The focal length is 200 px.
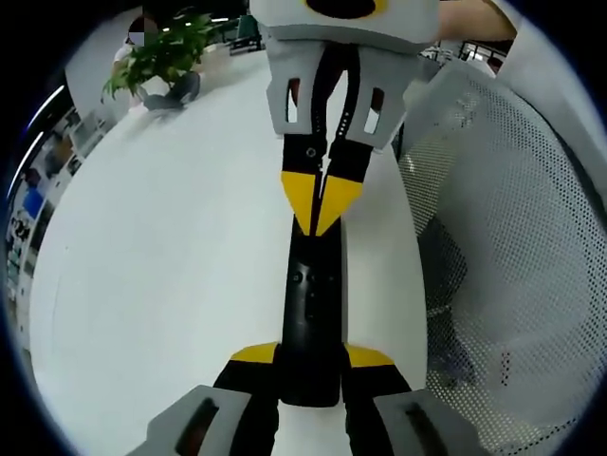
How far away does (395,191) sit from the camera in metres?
0.194

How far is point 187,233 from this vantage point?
17.2 centimetres

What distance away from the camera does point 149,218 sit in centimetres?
18.2

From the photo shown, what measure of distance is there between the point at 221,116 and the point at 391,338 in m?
0.409

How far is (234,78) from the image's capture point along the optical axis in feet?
1.399

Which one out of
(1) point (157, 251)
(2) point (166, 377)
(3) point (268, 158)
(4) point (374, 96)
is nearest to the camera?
(4) point (374, 96)

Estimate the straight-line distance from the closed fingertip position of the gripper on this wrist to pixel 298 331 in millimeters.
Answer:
11

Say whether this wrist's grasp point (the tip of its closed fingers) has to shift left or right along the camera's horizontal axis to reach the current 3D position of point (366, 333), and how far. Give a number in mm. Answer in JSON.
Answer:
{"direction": "right", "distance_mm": 41}

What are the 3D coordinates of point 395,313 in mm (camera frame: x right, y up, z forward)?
(63, -54, 139)

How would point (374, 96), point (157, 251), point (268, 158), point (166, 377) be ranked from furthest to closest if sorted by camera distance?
1. point (268, 158)
2. point (157, 251)
3. point (166, 377)
4. point (374, 96)

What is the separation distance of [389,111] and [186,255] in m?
0.196

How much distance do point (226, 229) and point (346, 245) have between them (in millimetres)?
110

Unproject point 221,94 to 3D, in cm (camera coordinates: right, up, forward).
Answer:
(-22.6, 36.3, 35.3)

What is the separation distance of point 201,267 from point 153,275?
0.062m

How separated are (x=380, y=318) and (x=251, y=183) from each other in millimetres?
177

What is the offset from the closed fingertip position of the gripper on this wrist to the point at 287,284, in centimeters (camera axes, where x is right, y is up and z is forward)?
(-1.6, 2.0, 2.0)

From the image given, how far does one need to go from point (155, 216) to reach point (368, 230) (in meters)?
0.239

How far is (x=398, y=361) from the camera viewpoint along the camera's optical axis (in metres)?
0.122

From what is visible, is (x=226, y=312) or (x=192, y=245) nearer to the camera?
(x=226, y=312)

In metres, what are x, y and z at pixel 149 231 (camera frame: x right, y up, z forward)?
(-0.189, 0.014, 0.174)

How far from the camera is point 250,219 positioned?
178 millimetres

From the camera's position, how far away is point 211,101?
0.336m

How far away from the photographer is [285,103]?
0.095 m

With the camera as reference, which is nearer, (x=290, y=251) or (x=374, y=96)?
(x=374, y=96)

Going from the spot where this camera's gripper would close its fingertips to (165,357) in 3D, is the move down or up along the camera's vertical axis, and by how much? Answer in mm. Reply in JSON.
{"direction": "down", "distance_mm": 48}

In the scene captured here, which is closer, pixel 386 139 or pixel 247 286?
pixel 386 139

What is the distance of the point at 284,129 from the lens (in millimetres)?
102
